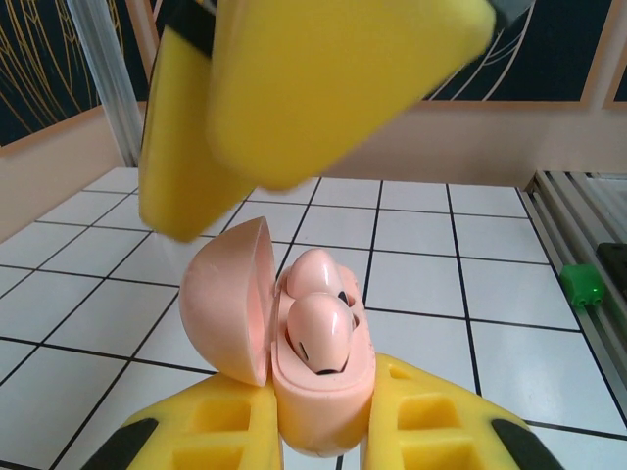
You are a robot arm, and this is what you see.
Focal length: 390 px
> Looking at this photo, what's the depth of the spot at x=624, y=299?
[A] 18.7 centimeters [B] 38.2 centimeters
[B]
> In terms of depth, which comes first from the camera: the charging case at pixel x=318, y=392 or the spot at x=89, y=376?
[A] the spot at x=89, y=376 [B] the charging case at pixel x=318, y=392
[B]
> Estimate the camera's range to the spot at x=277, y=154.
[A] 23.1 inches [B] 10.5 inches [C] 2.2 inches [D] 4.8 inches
[C]
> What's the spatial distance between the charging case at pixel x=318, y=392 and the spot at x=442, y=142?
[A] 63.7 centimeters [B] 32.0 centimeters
[A]
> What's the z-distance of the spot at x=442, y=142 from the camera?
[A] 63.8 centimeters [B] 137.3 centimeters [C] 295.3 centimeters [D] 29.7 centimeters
[A]
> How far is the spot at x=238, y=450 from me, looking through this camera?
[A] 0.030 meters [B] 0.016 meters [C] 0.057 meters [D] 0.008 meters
[C]
